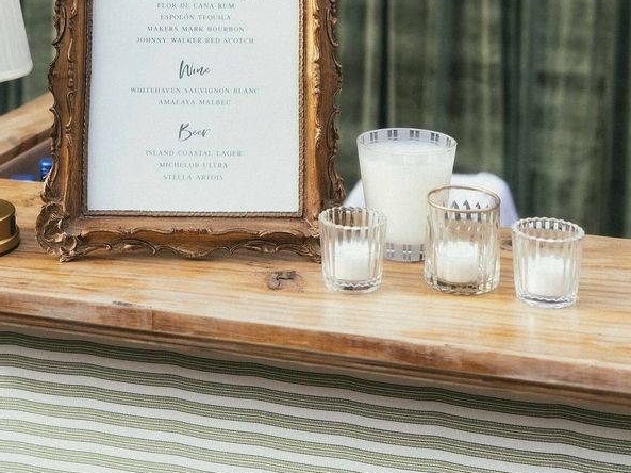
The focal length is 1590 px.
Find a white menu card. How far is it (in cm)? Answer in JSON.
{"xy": [195, 81], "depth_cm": 149.1}
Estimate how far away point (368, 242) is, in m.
1.405
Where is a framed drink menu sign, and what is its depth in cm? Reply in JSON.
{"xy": [194, 78], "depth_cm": 149.1}
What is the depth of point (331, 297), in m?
1.408
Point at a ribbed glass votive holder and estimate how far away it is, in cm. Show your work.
Position in the image: (462, 240)
Edges: (462, 188), (463, 295)
Apparent size = sqrt((463 - 462)**2 + (295 - 188)**2) = 107 px
Real size ~ 9.5 cm
Depth = focal length * real size / apparent size = 1590 * 9.5 / 107 = 141.2 cm
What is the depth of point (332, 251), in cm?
141.3
